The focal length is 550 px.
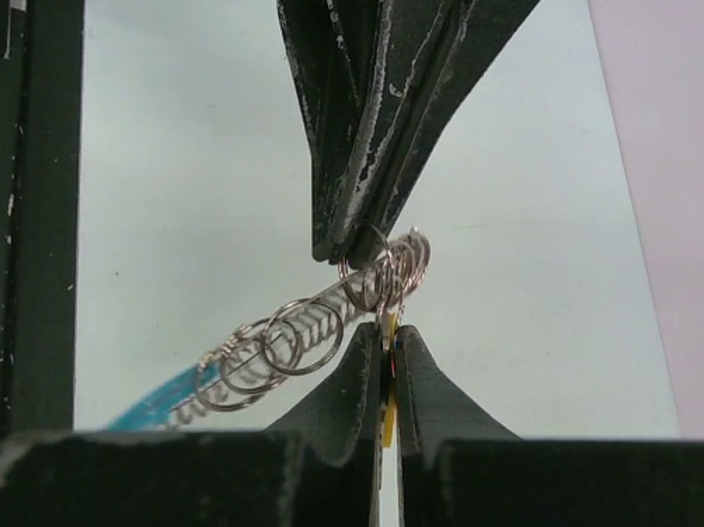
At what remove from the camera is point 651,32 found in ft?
2.446

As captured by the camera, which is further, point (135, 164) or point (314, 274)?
point (314, 274)

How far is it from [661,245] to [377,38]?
0.724 metres

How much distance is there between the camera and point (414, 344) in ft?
0.407

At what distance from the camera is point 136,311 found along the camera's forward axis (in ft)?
1.339

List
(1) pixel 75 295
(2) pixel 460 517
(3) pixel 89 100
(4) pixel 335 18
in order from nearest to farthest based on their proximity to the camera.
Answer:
1. (2) pixel 460 517
2. (4) pixel 335 18
3. (1) pixel 75 295
4. (3) pixel 89 100

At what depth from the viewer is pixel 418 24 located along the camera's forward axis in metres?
0.120

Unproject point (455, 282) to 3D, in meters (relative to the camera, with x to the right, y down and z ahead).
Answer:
(0.106, 0.019, 0.557)

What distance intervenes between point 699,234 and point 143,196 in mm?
653

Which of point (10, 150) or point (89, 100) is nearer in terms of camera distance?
point (10, 150)

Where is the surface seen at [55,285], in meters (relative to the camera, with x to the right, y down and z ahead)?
(-0.203, 0.015, 0.390)

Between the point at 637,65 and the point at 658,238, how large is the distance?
25.8 cm

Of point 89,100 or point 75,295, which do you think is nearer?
point 75,295

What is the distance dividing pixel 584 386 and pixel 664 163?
340 mm

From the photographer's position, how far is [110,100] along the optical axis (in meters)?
0.438

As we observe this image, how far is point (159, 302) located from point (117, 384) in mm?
65

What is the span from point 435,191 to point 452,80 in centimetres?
45.8

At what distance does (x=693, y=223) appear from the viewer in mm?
678

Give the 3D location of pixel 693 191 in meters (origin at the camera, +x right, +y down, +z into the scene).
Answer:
(0.446, -0.095, 0.680)

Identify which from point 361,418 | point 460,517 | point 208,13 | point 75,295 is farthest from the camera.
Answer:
point 208,13

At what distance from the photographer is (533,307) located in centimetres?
60.3

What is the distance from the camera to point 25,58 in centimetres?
42.1

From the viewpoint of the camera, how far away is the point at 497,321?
57.1 centimetres
